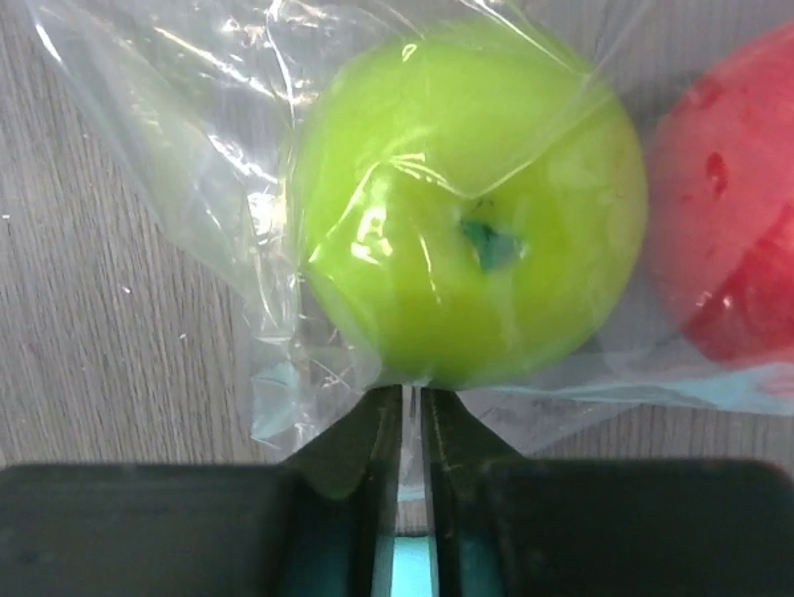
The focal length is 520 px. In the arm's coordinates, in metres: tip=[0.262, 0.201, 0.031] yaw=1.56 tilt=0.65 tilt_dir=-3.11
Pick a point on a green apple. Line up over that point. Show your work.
Green apple: pixel (472, 205)
Where the gripper would land: (410, 379)
Offset right in the image ~ 0.014 m
Offset up in the image ~ 0.049 m
Image right, in the arm's axes = (cos(yaw), sin(yaw)) = (cos(1.56), sin(1.56)) = (0.011, 1.000)
Image up, in the arm's axes = (-sin(yaw), cos(yaw)) = (-1.000, 0.011)
Move = offset right * image right + offset up * image up = 0.014 * (0.011, 1.000) + 0.049 * (-1.000, 0.011) = (-0.049, 0.015) m
Goal = tip + move = (0.262, 0.201) + (-0.049, 0.015) = (0.213, 0.216) m
Distance to move = sqrt((-0.049)**2 + 0.015**2) = 0.051 m
Lined up already (within 0.02 m)? 0.051 >= 0.02, so no
